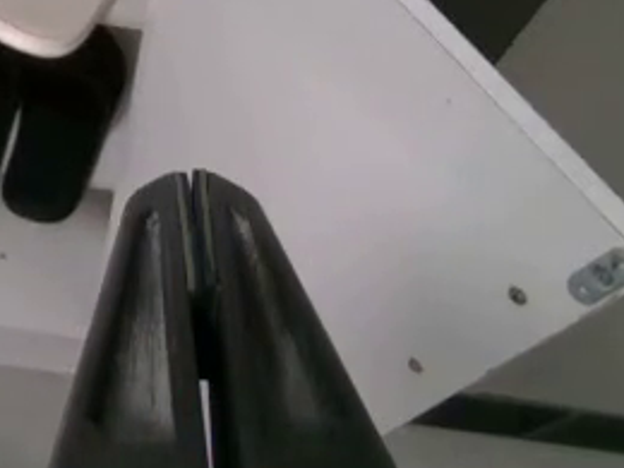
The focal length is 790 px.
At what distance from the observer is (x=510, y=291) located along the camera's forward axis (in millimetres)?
339

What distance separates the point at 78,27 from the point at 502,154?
1.070 feet

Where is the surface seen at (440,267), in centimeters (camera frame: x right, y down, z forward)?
(5.4, 1.5, 36.4)

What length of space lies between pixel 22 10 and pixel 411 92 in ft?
1.004

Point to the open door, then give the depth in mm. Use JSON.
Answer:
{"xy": [334, 126], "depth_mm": 381}

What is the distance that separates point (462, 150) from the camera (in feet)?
1.055

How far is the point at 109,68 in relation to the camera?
73.2 cm

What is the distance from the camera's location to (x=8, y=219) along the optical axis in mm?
903

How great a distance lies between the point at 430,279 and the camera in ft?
1.227

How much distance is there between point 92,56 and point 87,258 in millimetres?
286

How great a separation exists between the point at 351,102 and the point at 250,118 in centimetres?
9.3

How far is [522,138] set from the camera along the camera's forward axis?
29.6 centimetres

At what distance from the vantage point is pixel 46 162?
70.6 cm

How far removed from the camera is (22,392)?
3.391ft

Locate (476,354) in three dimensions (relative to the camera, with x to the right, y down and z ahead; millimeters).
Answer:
(71, 54, 374)
